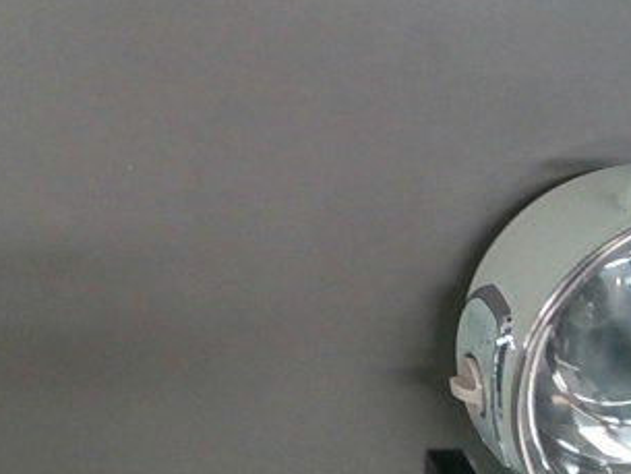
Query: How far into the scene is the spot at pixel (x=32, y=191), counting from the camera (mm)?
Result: 579 mm
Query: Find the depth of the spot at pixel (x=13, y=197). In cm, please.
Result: 57.9 cm
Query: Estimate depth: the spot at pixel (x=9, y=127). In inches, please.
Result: 22.2 in
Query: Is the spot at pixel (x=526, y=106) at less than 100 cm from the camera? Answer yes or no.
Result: yes
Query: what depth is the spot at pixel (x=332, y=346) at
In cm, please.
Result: 63.1 cm
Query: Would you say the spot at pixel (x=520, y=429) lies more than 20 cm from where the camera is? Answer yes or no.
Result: yes
